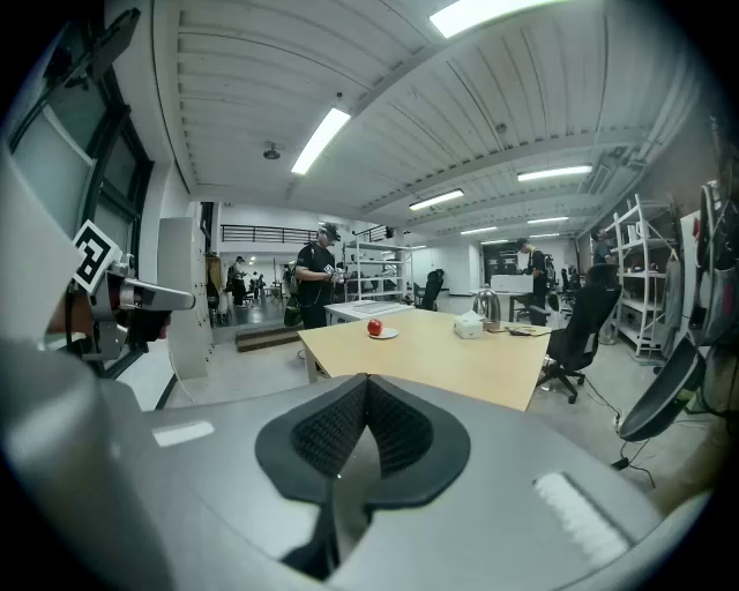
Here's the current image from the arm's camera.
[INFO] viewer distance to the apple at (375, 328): 0.8 meters.
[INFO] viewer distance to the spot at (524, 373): 0.4 meters.
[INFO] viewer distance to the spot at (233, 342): 2.6 meters.
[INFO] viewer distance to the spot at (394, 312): 1.4 meters.
